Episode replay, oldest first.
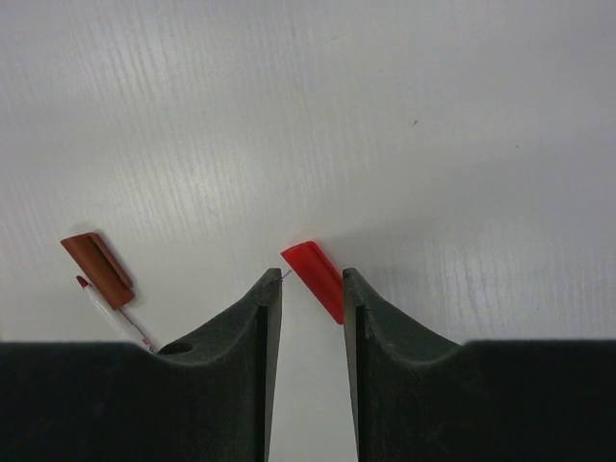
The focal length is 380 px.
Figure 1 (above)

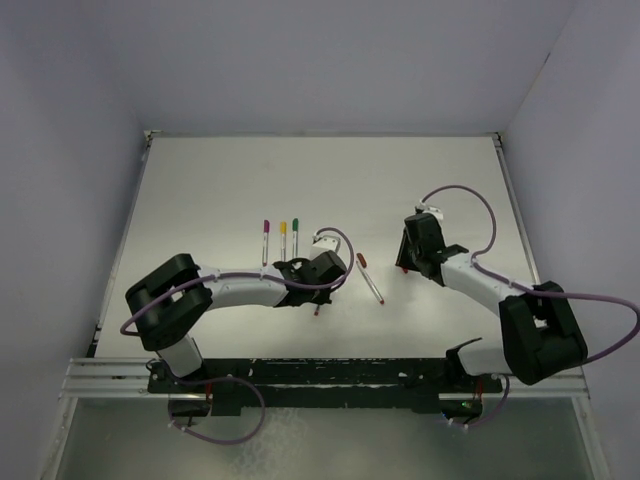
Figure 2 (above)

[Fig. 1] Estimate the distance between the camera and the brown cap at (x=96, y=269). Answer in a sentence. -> From the lens, the brown cap at (x=96, y=269) is about 0.179 m away.
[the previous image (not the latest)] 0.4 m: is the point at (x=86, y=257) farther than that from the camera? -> no
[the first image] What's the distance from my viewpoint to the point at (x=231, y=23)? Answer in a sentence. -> The point at (x=231, y=23) lies at roughly 0.151 m from the camera.
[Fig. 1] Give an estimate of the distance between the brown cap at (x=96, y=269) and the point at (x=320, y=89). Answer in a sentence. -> From the brown cap at (x=96, y=269) to the point at (x=320, y=89) it is 0.133 m.
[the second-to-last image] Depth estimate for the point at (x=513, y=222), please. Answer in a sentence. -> The point at (x=513, y=222) is at a depth of 0.154 m.
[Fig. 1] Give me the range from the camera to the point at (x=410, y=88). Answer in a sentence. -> The photo places the point at (x=410, y=88) at a depth of 0.148 m.
